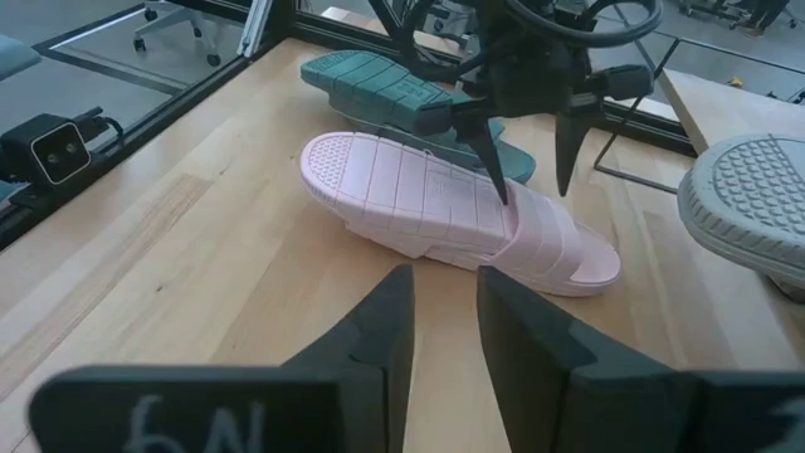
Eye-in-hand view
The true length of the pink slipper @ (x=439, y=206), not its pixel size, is 32 cm.
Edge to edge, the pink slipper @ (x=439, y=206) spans 9 cm.
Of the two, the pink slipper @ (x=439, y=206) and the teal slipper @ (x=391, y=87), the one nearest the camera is the pink slipper.
